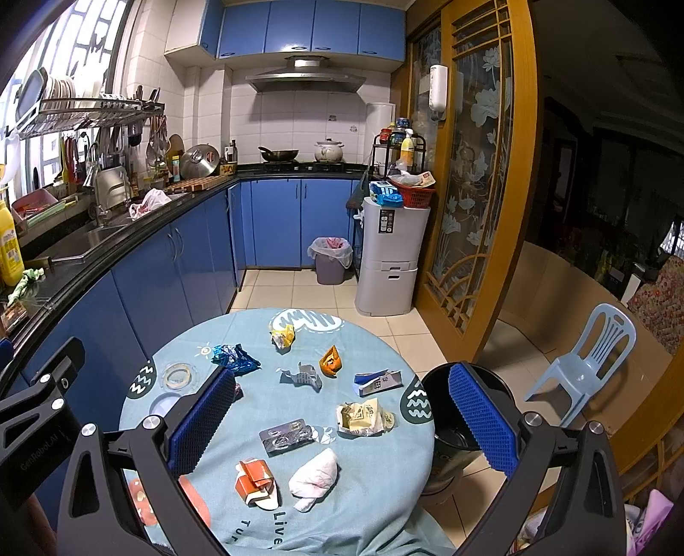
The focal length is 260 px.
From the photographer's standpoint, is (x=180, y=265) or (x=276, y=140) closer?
(x=180, y=265)

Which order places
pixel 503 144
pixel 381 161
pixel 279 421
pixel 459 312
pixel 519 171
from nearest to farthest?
pixel 279 421 < pixel 519 171 < pixel 503 144 < pixel 459 312 < pixel 381 161

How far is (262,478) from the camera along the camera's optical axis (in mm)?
254

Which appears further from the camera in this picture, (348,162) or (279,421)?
(348,162)

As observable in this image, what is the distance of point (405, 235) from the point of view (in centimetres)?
139.9

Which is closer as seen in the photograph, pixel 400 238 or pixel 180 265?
pixel 180 265

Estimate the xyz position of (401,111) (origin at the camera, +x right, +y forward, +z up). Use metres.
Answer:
(0.489, 1.762, 1.472)

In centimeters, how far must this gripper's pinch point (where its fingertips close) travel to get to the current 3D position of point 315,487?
25.3

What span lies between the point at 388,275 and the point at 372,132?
1340mm

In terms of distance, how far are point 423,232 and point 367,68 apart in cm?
169.8

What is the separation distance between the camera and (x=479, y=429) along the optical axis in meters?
0.08

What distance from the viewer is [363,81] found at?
4.925 feet

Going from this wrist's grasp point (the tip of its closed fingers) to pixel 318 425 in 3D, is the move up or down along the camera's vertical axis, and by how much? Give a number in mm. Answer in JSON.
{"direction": "down", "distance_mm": 174}

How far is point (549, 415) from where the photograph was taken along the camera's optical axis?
884mm

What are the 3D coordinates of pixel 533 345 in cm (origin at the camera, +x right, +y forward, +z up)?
(124.9, 135.4, -36.3)

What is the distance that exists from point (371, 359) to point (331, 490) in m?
0.27

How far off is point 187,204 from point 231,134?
4.889 ft

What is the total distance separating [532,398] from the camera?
998 mm

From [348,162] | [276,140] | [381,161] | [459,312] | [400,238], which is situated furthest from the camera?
[348,162]

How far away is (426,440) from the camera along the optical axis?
346 mm

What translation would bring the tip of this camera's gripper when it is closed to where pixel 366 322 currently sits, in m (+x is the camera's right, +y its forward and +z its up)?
(0.144, 1.462, -0.162)

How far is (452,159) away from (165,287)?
1.46 m

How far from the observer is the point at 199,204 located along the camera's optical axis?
40.86 inches

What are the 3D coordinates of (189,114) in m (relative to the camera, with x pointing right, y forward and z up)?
(-1.220, 1.481, 1.403)

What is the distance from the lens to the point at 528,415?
65 mm

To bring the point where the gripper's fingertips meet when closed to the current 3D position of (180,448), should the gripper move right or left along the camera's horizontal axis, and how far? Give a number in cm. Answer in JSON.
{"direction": "left", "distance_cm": 5.2}

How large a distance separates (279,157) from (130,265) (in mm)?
1608
